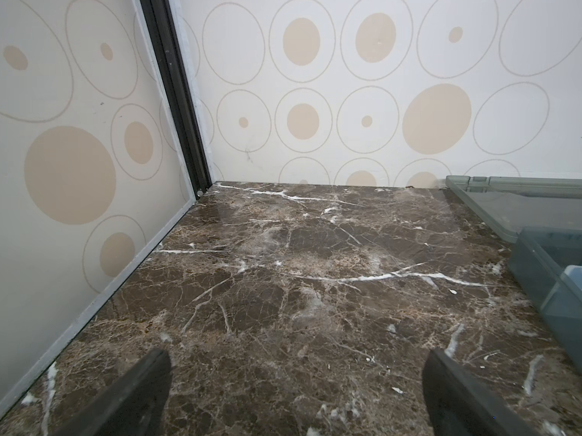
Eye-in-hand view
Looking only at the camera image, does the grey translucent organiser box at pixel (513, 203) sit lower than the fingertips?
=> No
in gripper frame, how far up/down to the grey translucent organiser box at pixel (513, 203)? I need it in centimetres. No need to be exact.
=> 7 cm down
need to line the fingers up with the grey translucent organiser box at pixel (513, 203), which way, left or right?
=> Right
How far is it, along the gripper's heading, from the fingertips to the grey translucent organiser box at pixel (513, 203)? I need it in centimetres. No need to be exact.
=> 29 cm
